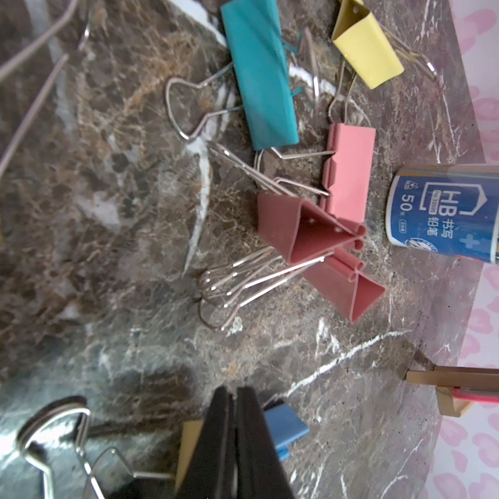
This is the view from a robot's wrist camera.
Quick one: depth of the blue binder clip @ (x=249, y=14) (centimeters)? 10.3 cm
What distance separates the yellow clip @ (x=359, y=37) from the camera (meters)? 0.152 m
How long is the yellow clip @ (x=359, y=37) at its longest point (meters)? 0.049 m
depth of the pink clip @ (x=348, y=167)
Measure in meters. 0.166 m
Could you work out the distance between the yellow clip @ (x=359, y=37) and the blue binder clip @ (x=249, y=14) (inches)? 3.2 in
